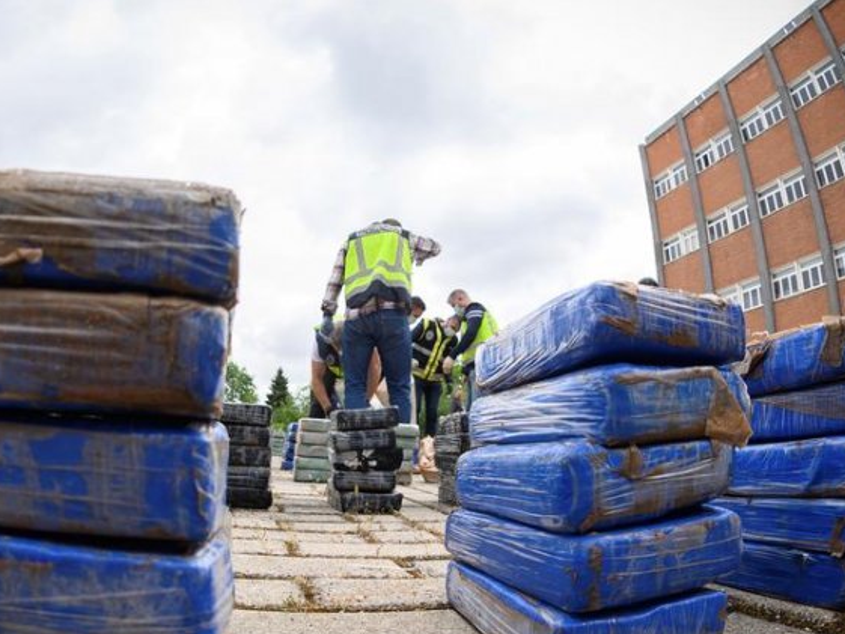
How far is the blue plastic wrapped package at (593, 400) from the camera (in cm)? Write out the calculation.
Edge pixels: (469, 410), (751, 410)
True size ≈ 21.0 cm
Size in the image = 751 - 469 = 282 px
Focal length ≈ 570 px
Depth = focal length * true size / size in the image = 570 * 21.0 / 282 = 42.4 cm
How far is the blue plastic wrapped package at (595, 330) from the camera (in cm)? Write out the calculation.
Edge pixels: (478, 349), (745, 317)
True size ≈ 20.6 cm
Size in the image = sqrt((745 - 478)^2 + (349 - 317)^2) = 269 px
Depth = focal length * true size / size in the image = 570 * 20.6 / 269 = 43.7 cm
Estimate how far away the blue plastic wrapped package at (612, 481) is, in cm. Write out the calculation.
Edge pixels: (456, 487), (726, 487)
True size ≈ 19.8 cm
Size in the image = 726 - 456 = 270 px
Depth = focal length * true size / size in the image = 570 * 19.8 / 270 = 41.8 cm
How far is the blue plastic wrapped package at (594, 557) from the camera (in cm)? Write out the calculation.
Edge pixels: (449, 554), (742, 552)
True size ≈ 21.4 cm
Size in the image = sqrt((742 - 449)^2 + (554 - 552)^2) = 293 px
Depth = focal length * true size / size in the image = 570 * 21.4 / 293 = 41.6 cm
